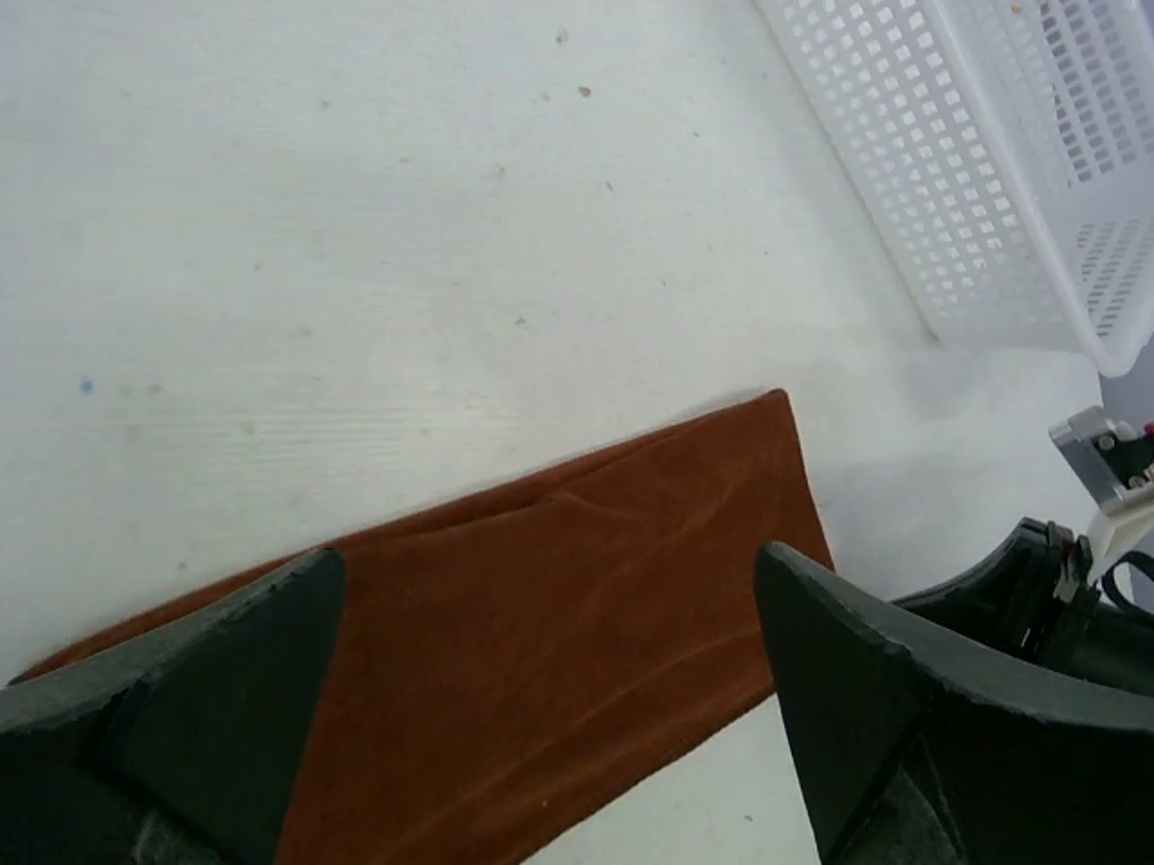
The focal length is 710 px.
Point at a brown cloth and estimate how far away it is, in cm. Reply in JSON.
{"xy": [550, 635], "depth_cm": 28.1}
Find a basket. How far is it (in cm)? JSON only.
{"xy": [987, 121], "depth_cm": 35.2}
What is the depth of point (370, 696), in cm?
24.4
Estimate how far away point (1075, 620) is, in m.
0.288
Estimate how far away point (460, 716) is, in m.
0.258
